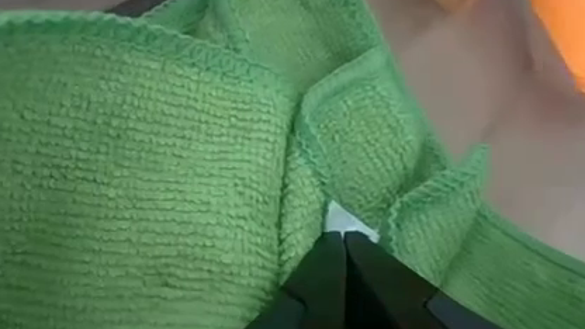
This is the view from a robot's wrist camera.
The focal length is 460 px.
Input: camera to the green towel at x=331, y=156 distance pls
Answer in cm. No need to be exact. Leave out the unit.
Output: 12
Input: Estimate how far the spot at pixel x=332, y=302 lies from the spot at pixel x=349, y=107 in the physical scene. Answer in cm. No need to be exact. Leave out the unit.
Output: 6
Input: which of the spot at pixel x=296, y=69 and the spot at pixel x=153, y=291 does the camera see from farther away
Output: spot at pixel x=296, y=69
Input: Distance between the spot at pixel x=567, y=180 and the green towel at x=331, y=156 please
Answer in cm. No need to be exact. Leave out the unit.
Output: 12
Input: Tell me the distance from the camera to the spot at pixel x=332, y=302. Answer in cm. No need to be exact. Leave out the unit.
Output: 7
